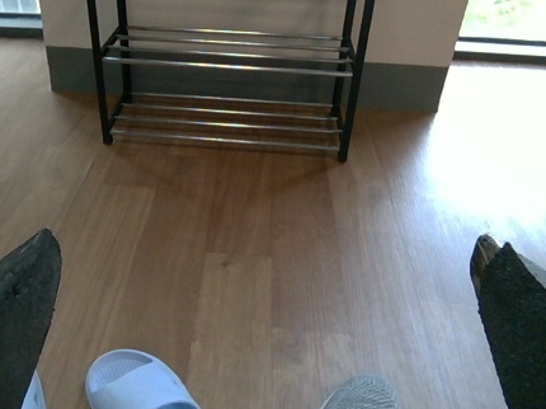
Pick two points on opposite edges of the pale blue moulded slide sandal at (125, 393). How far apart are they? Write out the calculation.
True size ≈ 11.9 cm
Edge pixels: (86, 393), (188, 393)
Size in the image = 188 − 86 = 102 px
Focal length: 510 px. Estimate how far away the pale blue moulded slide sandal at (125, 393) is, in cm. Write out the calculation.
Depth = focal length × true size / size in the image = 510 × 11.9 / 102 = 59.5 cm
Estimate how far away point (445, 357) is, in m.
0.64
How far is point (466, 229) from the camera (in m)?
0.83
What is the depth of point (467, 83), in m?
1.28
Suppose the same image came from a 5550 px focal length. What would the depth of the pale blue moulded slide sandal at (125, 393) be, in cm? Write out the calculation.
Depth = focal length × true size / size in the image = 5550 × 11.9 / 102 = 647.5 cm
